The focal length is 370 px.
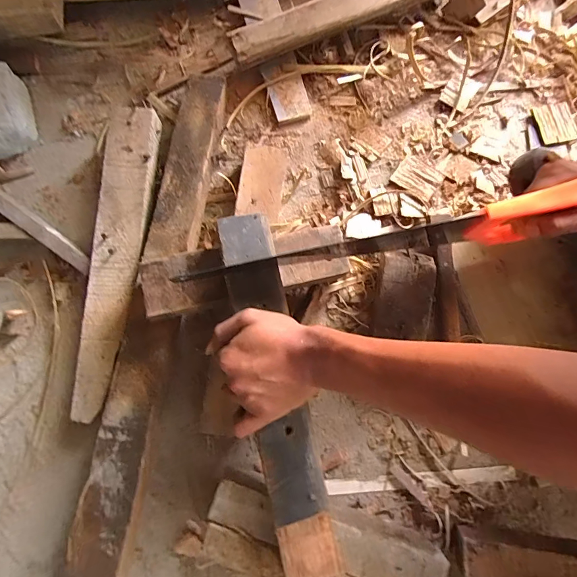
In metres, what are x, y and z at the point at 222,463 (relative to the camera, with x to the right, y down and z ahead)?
(-0.080, 0.214, 0.453)

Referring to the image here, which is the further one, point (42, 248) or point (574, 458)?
point (42, 248)

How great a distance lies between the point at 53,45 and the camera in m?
0.546

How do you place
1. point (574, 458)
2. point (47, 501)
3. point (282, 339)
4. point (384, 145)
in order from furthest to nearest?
point (384, 145) > point (47, 501) > point (282, 339) > point (574, 458)

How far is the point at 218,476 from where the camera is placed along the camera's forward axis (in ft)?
1.466

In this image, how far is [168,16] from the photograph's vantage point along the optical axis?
580 millimetres

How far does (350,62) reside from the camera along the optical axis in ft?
1.854

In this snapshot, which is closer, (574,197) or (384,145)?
(574,197)

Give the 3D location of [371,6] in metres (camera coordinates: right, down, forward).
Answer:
(0.120, -0.408, 0.533)

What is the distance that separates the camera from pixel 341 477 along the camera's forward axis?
45.1 centimetres

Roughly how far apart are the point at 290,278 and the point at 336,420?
0.624 ft

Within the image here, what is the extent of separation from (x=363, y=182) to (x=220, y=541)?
0.472m

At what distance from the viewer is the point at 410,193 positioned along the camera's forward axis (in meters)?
0.515

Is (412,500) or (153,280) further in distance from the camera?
(412,500)

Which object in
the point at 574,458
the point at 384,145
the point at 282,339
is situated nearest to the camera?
the point at 574,458

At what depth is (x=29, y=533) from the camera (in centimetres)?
43.1

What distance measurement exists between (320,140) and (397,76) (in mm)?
162

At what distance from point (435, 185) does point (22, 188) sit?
58.3 centimetres

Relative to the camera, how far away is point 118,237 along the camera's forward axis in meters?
0.464

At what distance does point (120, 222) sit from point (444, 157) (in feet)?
1.510

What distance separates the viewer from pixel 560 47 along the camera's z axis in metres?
0.581

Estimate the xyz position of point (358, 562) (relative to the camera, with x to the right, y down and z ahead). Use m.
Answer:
(0.071, 0.278, 0.375)

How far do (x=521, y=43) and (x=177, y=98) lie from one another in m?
0.543
